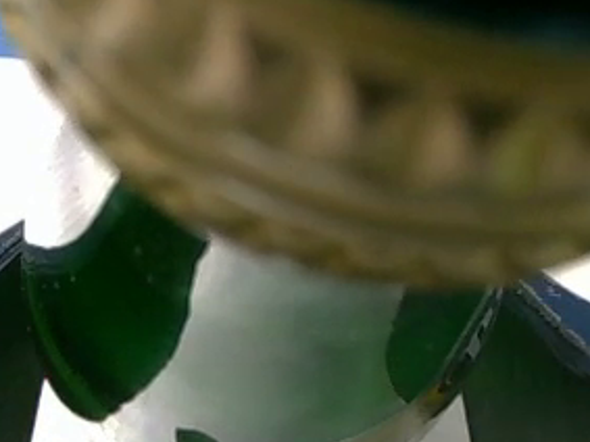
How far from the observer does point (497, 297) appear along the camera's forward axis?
0.119m

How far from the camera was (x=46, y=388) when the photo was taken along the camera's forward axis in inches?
7.39

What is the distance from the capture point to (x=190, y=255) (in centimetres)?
7.5

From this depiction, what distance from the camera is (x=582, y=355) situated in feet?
0.289

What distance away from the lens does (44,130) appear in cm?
19.9

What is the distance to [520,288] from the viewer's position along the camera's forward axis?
111mm

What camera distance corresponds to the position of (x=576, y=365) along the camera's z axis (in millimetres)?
87

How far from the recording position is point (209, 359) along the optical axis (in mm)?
80
